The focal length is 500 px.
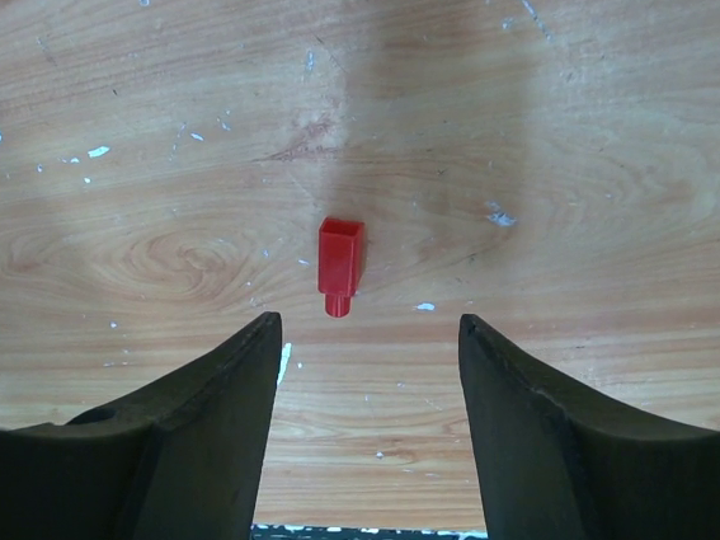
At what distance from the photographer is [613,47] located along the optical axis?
0.409 feet

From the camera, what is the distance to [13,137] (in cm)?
17.3

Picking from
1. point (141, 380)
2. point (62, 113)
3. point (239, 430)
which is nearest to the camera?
point (239, 430)

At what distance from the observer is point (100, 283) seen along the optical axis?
201 mm

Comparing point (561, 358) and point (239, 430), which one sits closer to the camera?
point (239, 430)

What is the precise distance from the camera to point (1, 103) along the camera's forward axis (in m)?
0.17

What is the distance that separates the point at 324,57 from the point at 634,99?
0.09 metres

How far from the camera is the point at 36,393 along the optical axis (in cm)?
24.8

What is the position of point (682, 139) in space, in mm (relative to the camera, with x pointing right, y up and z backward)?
(90, 36, -133)

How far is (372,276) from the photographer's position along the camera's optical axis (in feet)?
0.58

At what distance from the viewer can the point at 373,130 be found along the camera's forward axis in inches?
5.83

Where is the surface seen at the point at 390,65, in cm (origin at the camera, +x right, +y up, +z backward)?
(0.9, 5.8, -13.7)

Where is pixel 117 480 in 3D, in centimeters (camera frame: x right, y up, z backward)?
(-2.8, -2.4, -5.7)

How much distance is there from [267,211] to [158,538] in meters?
0.12

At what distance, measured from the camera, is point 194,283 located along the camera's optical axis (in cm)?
19.2

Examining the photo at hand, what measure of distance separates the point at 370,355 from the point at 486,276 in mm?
57

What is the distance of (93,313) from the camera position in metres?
0.21

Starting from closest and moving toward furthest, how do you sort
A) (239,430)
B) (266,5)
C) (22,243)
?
(239,430), (266,5), (22,243)

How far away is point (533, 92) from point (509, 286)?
0.211ft

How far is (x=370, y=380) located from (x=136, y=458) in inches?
5.72

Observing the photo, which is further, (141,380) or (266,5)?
(141,380)

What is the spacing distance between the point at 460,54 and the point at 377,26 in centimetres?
2.4
